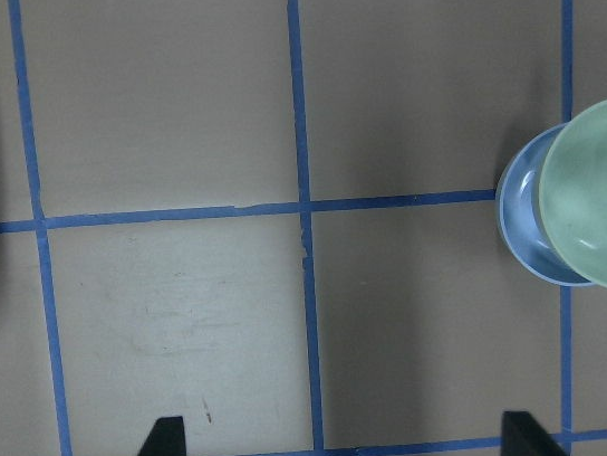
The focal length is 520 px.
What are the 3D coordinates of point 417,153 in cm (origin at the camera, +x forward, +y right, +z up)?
(47.2, 10.4, 6.7)

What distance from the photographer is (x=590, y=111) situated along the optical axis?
1.256 ft

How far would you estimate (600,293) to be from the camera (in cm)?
48.8

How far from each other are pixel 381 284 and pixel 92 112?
304mm

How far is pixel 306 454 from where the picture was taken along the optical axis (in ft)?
1.63

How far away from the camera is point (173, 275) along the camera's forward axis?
0.48 m

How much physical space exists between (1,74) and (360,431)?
1.521 ft

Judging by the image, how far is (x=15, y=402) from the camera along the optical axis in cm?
48.5

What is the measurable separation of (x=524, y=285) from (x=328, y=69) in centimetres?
26.9

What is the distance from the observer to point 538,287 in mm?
486

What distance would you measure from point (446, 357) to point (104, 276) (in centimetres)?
32.9

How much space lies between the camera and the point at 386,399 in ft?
1.62

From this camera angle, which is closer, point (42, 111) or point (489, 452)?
point (42, 111)

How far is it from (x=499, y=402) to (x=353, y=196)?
244mm

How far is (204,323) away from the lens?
482 mm

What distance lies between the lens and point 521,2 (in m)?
0.46

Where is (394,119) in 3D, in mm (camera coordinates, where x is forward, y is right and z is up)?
(468, 82, 98)

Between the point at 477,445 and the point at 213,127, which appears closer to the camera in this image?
the point at 213,127

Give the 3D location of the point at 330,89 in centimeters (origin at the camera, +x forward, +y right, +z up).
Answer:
(46.5, 2.4, 12.3)

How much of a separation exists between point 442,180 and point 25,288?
39.6cm
